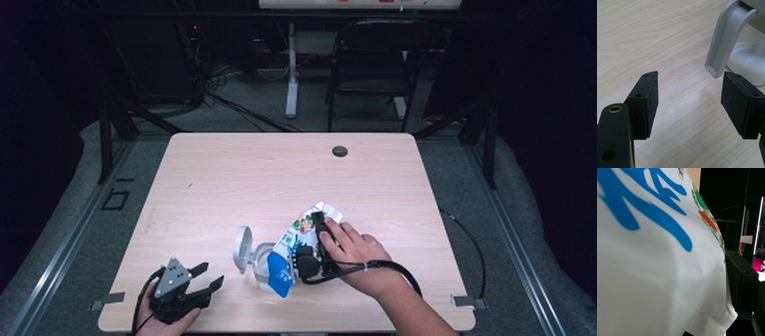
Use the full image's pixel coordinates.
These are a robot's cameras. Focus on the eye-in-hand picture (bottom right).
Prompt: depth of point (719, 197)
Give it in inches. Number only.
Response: 66.4

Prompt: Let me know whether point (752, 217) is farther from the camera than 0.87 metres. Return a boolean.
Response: true

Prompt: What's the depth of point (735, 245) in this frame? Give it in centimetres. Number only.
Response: 115.9

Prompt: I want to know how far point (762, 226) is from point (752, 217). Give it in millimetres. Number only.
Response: 146

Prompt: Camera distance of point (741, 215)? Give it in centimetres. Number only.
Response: 108.2

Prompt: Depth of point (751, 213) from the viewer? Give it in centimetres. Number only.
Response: 150.0

